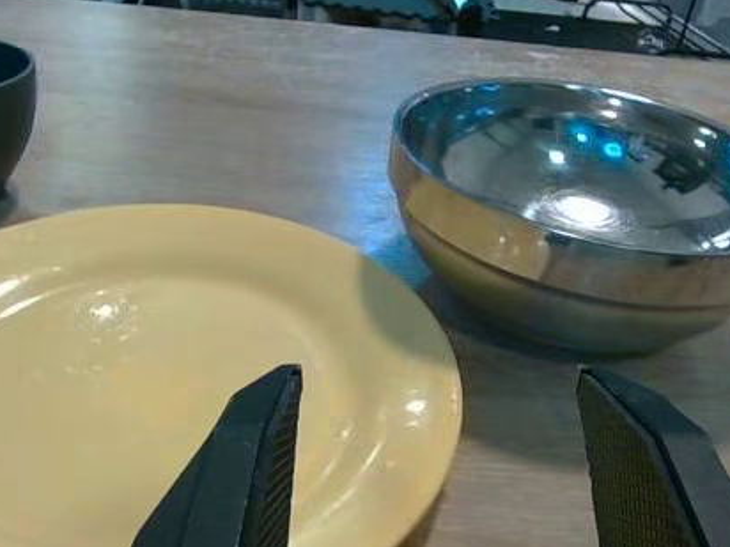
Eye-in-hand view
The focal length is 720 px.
Tell me whether the point at [310, 158] is closer to the camera than the point at [259, 475].
1) No 2) Yes
Answer: 1)
Measure how far the point at [534, 160] and the point at [69, 206] are from each other.
1) 215 millimeters 2) 407 millimeters
Answer: 1)
Does the camera see the point at [69, 206] at a greater distance than the point at [195, 78]?
1) Yes 2) No
Answer: 2)
Distance of the point at [133, 383] from the lens?
1) 237 millimeters 2) 115 millimeters
Answer: 1)
